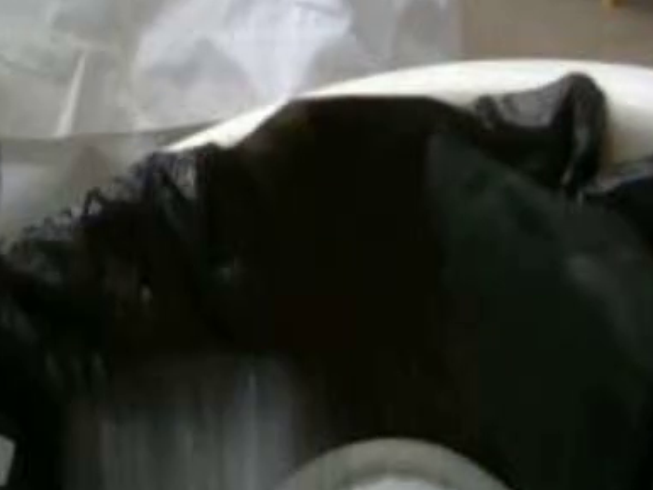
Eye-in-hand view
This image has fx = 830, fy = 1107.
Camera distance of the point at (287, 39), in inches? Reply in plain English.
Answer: In this image, the depth of the point at (287, 39) is roughly 17.5 in.
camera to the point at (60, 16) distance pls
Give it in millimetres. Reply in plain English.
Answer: The estimated depth of the point at (60, 16) from the camera is 430 mm.
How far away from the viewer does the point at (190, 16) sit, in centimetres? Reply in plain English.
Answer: The point at (190, 16) sits 44.5 cm from the camera.
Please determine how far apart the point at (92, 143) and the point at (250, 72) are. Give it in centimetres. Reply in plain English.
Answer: The straight-line distance between the point at (92, 143) and the point at (250, 72) is 9.6 cm.
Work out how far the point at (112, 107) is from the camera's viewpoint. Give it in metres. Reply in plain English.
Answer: The point at (112, 107) appears at a camera distance of 0.446 m.
